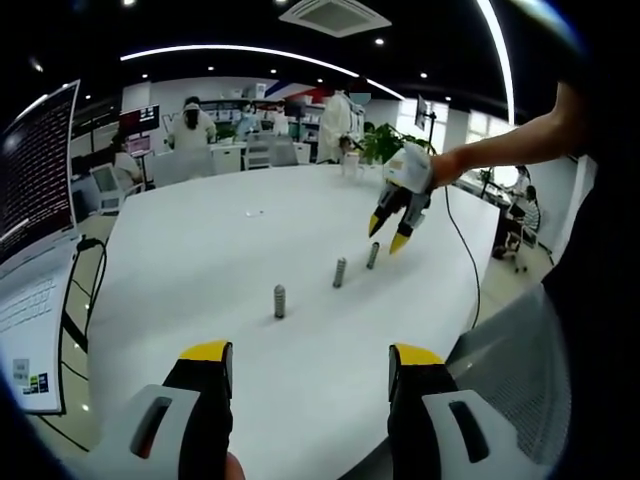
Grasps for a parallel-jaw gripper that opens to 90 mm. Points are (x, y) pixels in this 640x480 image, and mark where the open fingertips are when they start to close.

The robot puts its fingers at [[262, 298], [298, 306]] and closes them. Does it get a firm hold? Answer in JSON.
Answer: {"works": true}

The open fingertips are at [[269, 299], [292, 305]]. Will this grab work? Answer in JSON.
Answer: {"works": true}

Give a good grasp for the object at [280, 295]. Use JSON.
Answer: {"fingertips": [[269, 301], [291, 305]]}

